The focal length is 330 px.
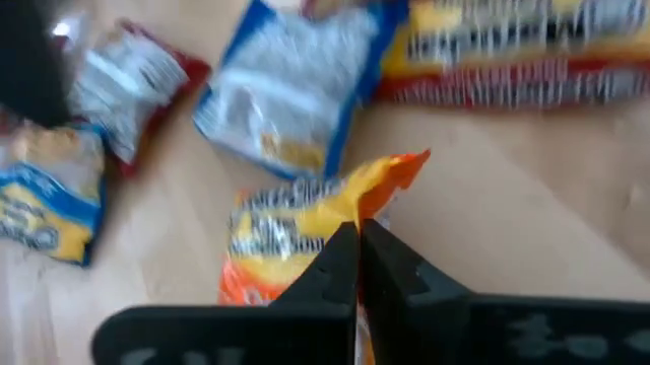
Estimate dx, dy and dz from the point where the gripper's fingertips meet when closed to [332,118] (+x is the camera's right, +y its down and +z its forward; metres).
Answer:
(-0.007, -0.051, 0.053)

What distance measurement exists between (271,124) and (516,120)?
0.12 metres

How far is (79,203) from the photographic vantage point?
0.26 meters

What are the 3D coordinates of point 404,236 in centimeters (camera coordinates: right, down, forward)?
(4.1, 2.8, 17.1)

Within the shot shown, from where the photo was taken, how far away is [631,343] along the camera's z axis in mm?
35

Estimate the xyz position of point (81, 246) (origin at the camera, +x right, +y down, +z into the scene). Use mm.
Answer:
(-193, 50, 258)

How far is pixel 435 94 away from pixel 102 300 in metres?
0.28

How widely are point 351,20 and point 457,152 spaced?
8.8cm

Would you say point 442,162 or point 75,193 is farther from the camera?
point 75,193

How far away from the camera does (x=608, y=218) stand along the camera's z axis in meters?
0.14

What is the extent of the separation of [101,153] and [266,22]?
0.18 meters

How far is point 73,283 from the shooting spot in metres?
0.27

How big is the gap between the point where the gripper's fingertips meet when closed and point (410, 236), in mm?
70

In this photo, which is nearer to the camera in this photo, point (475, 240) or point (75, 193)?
point (475, 240)

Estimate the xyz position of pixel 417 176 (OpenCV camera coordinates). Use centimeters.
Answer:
(5.0, -0.4, 17.8)

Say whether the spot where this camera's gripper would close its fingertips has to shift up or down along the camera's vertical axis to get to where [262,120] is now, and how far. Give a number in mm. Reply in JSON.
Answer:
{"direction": "up", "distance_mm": 52}

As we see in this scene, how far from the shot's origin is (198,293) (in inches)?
8.36

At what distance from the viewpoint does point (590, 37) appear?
0.14 m

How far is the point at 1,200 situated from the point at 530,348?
14.27 inches

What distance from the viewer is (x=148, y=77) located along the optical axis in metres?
0.26

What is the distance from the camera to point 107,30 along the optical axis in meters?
0.38

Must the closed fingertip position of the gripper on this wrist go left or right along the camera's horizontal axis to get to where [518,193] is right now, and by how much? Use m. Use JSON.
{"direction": "right", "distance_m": 0.082}

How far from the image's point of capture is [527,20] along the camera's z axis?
14.5 cm

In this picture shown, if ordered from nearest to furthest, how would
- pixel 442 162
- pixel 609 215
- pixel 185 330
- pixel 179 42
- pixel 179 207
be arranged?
pixel 185 330
pixel 609 215
pixel 442 162
pixel 179 207
pixel 179 42

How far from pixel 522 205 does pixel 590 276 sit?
0.125 feet

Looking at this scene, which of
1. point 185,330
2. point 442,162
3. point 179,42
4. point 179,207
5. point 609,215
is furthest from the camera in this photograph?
point 179,42

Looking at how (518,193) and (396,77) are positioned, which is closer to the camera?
(518,193)
